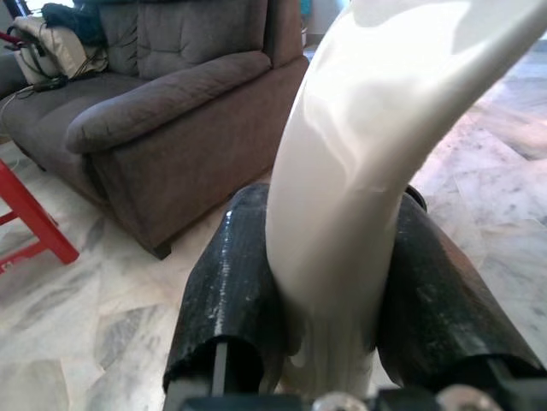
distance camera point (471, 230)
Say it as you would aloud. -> one hundred ten centimetres
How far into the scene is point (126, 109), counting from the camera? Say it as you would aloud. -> eighty-nine centimetres
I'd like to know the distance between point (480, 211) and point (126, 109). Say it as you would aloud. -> one hundred fifteen centimetres
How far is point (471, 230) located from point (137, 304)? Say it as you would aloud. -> one hundred seven centimetres
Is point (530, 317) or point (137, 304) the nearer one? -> point (530, 317)
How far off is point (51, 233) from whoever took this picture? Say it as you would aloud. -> one hundred seventeen centimetres
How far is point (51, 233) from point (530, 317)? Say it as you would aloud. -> one hundred forty-three centimetres
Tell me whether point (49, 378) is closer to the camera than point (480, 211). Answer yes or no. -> yes
